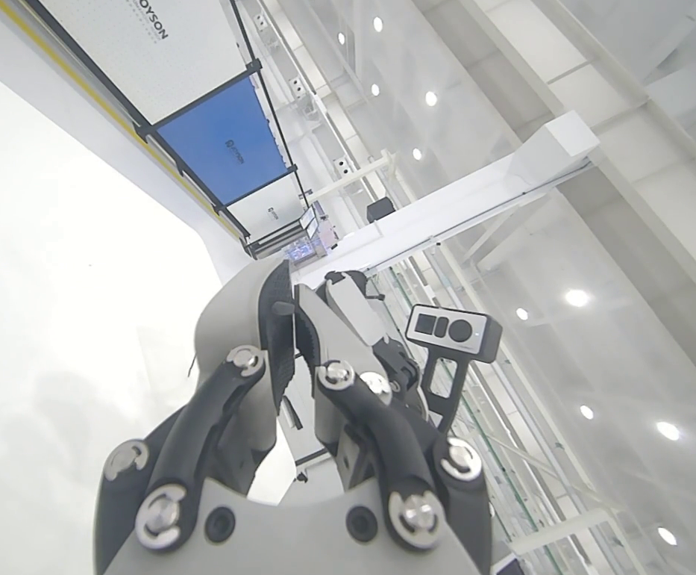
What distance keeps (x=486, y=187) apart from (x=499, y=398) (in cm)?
295.6

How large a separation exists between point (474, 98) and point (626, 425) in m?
3.470

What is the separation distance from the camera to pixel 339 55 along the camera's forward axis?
481.8 cm

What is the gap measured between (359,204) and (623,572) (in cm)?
492.9

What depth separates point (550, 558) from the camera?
449.1 cm

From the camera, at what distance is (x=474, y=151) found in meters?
3.827

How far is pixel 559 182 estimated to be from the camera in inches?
121.41

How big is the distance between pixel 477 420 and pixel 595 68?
3903mm

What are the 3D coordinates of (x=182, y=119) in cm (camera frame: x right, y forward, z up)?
(-94.0, 168.0, 95.1)

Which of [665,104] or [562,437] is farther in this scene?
[562,437]

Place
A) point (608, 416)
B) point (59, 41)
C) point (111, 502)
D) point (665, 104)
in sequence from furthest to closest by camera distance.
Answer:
1. point (608, 416)
2. point (665, 104)
3. point (59, 41)
4. point (111, 502)

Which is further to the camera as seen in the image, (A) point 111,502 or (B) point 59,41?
(B) point 59,41

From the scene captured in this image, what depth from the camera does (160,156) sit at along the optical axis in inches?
70.70

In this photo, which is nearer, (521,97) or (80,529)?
(80,529)

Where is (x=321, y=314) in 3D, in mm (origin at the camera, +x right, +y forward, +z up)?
(-10, 115, -9)

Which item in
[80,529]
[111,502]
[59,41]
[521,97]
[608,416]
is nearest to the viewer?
[111,502]

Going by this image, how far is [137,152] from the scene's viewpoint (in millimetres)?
1588

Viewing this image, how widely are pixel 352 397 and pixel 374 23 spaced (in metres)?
5.273

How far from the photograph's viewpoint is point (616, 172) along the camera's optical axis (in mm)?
2835

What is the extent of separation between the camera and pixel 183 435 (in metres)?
0.069

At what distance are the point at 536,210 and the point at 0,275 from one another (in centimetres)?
408.3

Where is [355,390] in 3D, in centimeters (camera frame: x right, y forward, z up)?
(0.1, 8.6, -2.5)

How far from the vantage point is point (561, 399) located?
14.446 feet
